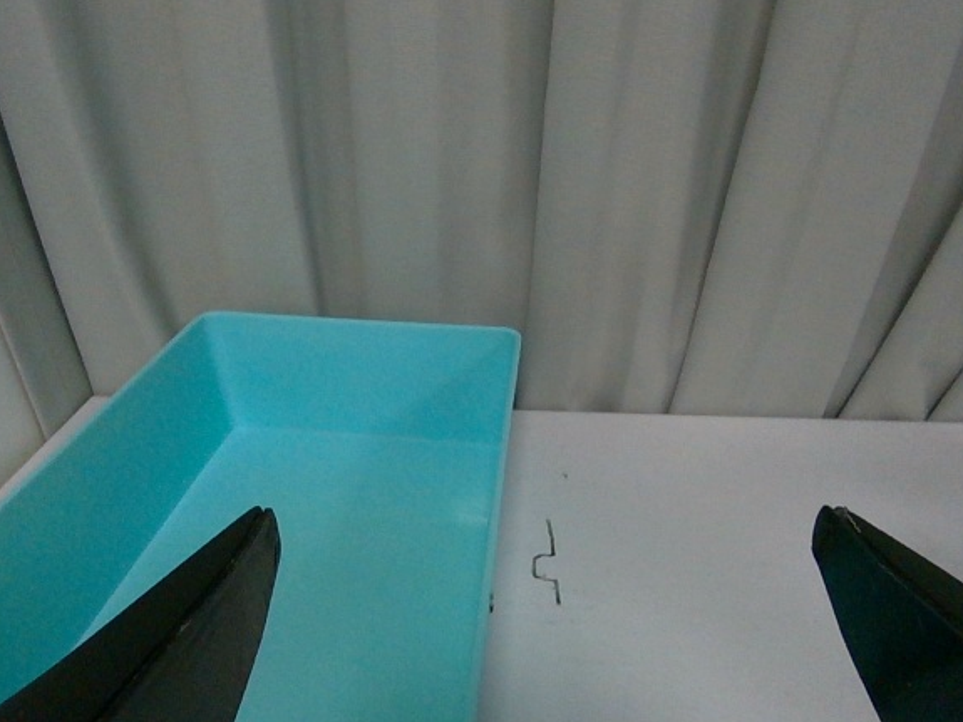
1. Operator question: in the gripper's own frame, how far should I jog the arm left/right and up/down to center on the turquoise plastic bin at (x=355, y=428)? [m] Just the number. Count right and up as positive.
(-0.105, -0.237)
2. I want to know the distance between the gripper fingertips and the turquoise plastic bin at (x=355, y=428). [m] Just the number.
0.446
